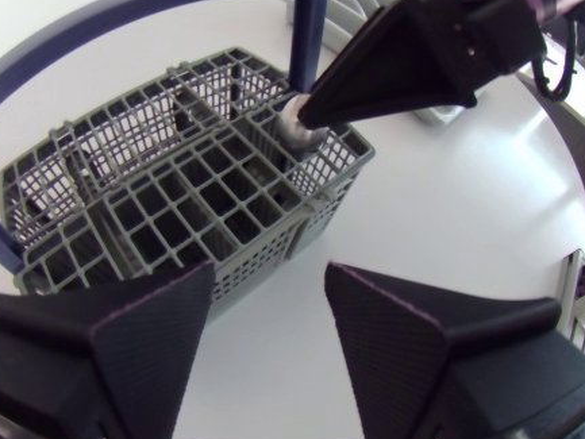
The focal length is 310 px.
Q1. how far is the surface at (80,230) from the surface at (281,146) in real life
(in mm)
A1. 124 mm

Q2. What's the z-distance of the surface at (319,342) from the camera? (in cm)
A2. 24.4 cm

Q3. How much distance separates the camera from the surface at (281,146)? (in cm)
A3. 17.9 cm

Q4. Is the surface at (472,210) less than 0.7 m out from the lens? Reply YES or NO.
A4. YES

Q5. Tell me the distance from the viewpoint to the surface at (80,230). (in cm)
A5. 12.9 cm

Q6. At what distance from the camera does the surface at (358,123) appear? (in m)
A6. 0.380 m

